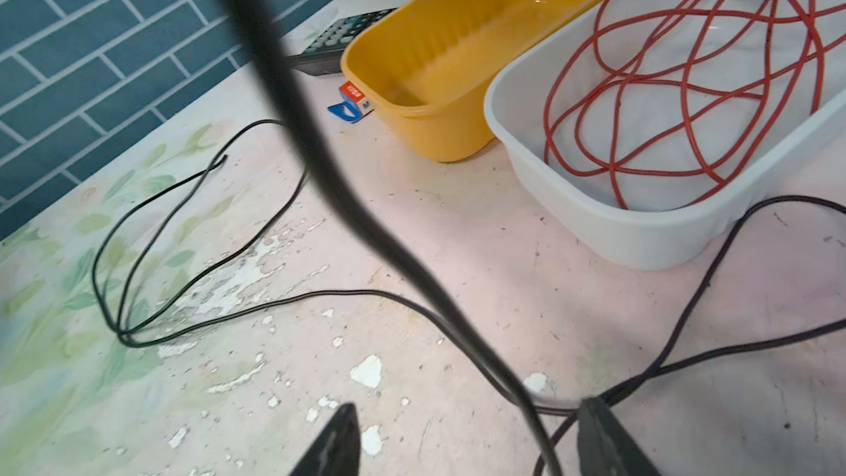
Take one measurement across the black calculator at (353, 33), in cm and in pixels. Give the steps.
Physical size ~ 13.2 cm
Edges: (304, 72), (384, 9)
Size in the image = sqrt((384 - 304)**2 + (72 - 9)**2) = 102 px
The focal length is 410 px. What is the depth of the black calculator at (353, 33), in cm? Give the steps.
Distance from the camera = focal length * physical size / size in the image = 410 * 13.2 / 102 = 53.1 cm
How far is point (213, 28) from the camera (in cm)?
59.3
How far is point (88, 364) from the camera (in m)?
0.311
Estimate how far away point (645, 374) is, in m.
0.204
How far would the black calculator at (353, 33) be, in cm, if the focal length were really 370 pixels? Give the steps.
Distance from the camera = focal length * physical size / size in the image = 370 * 13.2 / 102 = 47.9 cm
